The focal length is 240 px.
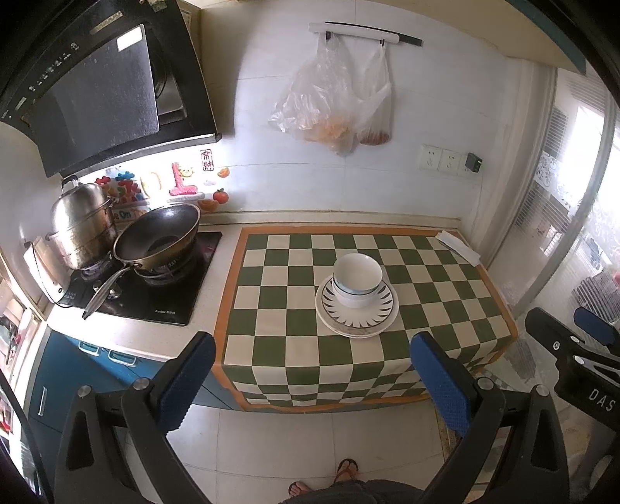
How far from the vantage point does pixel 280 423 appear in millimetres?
990

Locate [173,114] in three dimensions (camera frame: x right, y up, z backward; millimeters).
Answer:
(-399, 427, -498)

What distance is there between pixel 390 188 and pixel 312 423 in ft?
3.69

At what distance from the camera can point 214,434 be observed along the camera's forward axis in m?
0.90

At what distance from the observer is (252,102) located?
580 mm

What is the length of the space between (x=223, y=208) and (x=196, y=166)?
0.20 m

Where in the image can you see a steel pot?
(83, 225)

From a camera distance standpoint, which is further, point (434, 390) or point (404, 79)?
point (404, 79)

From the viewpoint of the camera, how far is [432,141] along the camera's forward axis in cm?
66.9

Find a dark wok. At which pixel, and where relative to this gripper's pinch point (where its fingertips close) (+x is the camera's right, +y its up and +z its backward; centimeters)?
[159,236], offset (-52.4, 12.7, -55.8)

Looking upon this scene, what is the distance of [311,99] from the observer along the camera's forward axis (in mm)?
484

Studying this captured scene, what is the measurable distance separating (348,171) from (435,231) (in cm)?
44.3

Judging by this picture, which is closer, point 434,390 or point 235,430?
point 434,390

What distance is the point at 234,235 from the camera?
818mm

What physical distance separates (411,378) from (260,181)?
2.587ft

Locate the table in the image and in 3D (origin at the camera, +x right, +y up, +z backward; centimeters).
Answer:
(232, 349), at (-18.6, -19.9, -50.5)

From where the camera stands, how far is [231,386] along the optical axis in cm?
53.5

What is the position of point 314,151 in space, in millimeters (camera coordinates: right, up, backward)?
(8, 362, -707)

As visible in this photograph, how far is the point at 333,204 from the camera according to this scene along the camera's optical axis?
85.3 centimetres

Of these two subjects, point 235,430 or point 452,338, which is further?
point 235,430
